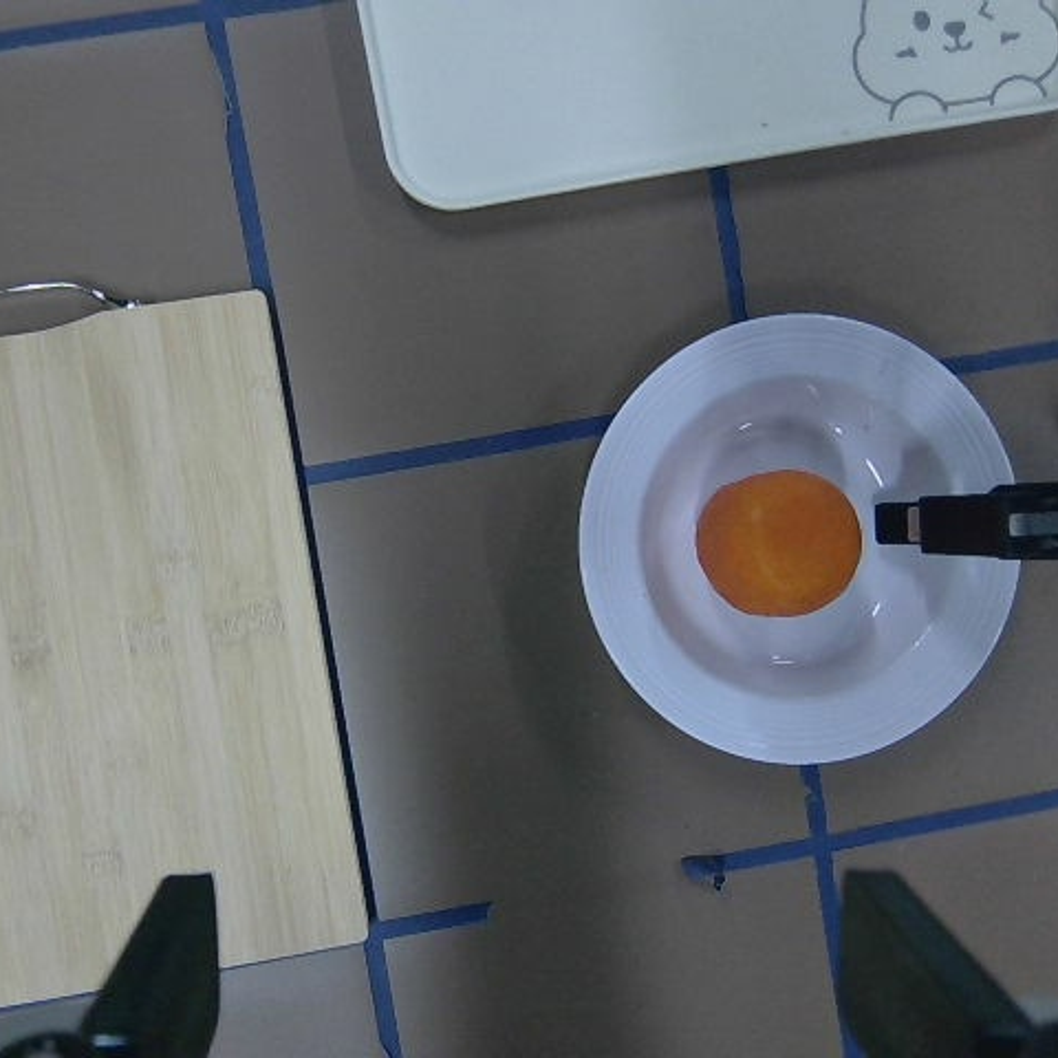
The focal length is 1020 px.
**Straight-line distance, the round plate @ (x=655, y=638) to the orange @ (x=779, y=543)? Roughly is fine. Write numbers in words.**
eighty millimetres

**Could you estimate how far the orange is from the camera? Roughly is fine. Write numbers in words.**
four hundred sixty-four millimetres

**teleop here, will the orange fit between the pads at 100 millimetres open? Write 1 for yes and 0 for no.**
1

**How far back from the lens is the round plate? Roughly is fine. Write numbers in words.**
five hundred eight millimetres

